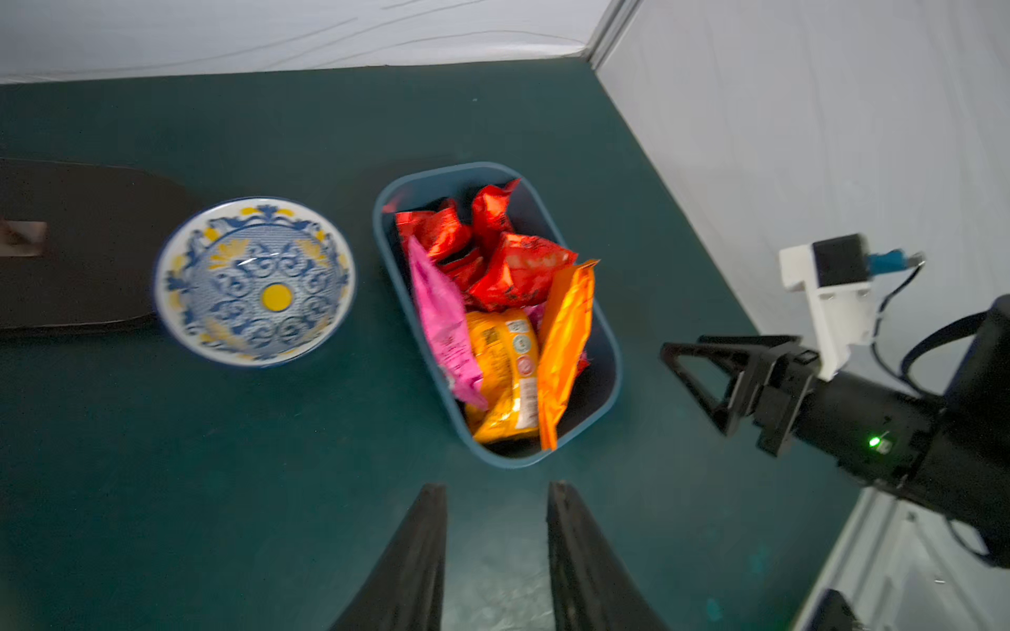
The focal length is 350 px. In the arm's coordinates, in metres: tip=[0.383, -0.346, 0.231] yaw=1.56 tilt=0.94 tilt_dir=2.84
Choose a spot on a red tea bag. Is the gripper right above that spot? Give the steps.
Red tea bag: pixel (527, 259)
Where the gripper would land: (403, 488)
Gap right in the image ≈ 0.074 m
Gap up in the image ≈ 0.165 m
Image right, in the arm's axes = (cos(yaw), sin(yaw)) = (cos(1.56), sin(1.56)) = (0.011, 1.000)
Image up, in the arm's axes = (-sin(yaw), cos(yaw)) = (-1.000, 0.011)
Move = gap right · image right + gap up · image up = 0.074 · (0.011, 1.000) + 0.165 · (-1.000, 0.011) = (-0.164, 0.076) m
New position = tip + move = (0.383, -0.346) + (-0.164, 0.076) = (0.219, -0.270) m
Distance to move = √((-0.164)² + 0.076²) = 0.181 m
Lined up (within 0.02 m)? 0.181 ≥ 0.02, so no
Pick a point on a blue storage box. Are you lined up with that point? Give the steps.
Blue storage box: pixel (457, 182)
Where the gripper would land: (403, 488)
Gap right in the image ≈ 0.015 m
Gap up in the image ≈ 0.241 m
Image right, in the arm's axes = (cos(yaw), sin(yaw)) = (cos(1.56), sin(1.56)) = (0.011, 1.000)
Image up, in the arm's axes = (-sin(yaw), cos(yaw)) = (-1.000, 0.011)
Move = gap right · image right + gap up · image up = 0.015 · (0.011, 1.000) + 0.241 · (-1.000, 0.011) = (-0.241, 0.018) m
New position = tip + move = (0.383, -0.346) + (-0.241, 0.018) = (0.142, -0.328) m
Distance to move = √((-0.241)² + 0.018²) = 0.242 m
Lined up (within 0.02 m)? 0.242 ≥ 0.02, so no
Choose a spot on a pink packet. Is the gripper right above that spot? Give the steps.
Pink packet: pixel (436, 292)
Where the gripper would land: (403, 488)
Gap right in the image ≈ 0.001 m
Gap up in the image ≈ 0.125 m
Image right, in the arm's axes = (cos(yaw), sin(yaw)) = (cos(1.56), sin(1.56)) = (0.011, 1.000)
Image up, in the arm's axes = (-sin(yaw), cos(yaw)) = (-1.000, 0.011)
Move = gap right · image right + gap up · image up = 0.001 · (0.011, 1.000) + 0.125 · (-1.000, 0.011) = (-0.125, 0.002) m
New position = tip + move = (0.383, -0.346) + (-0.125, 0.002) = (0.258, -0.344) m
Distance to move = √((-0.125)² + 0.002²) = 0.125 m
Lined up (within 0.02 m)? 0.125 ≥ 0.02, so no
